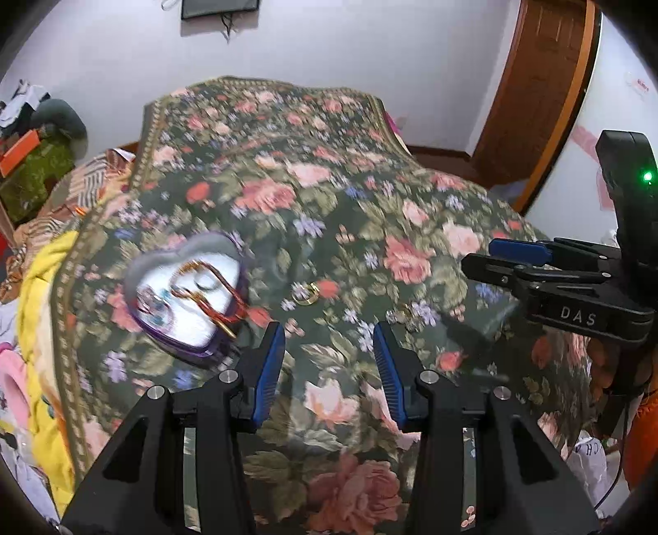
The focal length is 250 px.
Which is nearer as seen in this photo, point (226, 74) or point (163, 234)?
point (163, 234)

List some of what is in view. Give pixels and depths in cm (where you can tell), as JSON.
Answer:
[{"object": "beaded bracelet", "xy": [214, 296]}, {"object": "gold ring", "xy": [306, 292]}, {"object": "heart-shaped tin", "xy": [187, 303], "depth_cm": 15.8}, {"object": "floral bedspread", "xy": [329, 185], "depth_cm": 28.1}]

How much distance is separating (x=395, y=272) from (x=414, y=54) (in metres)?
1.752

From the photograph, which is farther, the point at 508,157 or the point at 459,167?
the point at 459,167

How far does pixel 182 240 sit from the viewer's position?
0.214m

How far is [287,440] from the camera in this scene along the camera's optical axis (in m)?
0.128

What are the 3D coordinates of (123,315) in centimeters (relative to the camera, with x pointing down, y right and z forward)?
(4.2, -17.2, 15.5)

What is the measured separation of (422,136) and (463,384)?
206.5 centimetres

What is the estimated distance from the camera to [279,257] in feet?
0.721

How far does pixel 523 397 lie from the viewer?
0.452 ft

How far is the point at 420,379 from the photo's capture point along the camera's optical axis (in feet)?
0.236

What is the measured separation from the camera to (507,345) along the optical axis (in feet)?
0.552

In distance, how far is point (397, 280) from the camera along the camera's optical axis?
237 mm

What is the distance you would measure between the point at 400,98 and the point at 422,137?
1.397 ft

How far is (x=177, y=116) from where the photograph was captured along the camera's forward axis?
17.55 inches

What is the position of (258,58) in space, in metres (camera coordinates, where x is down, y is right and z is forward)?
(-1.126, -0.391, 0.997)

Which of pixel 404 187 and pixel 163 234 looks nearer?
pixel 163 234

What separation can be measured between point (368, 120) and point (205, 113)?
0.488 meters
